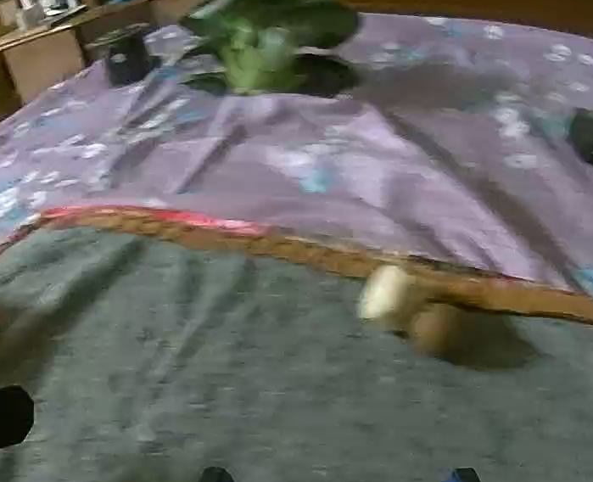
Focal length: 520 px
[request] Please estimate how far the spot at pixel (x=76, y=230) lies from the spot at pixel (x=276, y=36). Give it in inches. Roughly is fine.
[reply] 8 inches.
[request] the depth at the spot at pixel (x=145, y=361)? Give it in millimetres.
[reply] 217 millimetres.
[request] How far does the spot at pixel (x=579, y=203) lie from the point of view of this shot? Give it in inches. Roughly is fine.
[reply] 11 inches.
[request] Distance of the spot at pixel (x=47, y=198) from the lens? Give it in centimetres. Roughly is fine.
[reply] 38 centimetres.
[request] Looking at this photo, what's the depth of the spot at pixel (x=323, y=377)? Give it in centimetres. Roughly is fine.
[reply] 20 centimetres.
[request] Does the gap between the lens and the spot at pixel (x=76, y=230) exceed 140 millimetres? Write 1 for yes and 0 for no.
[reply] 1
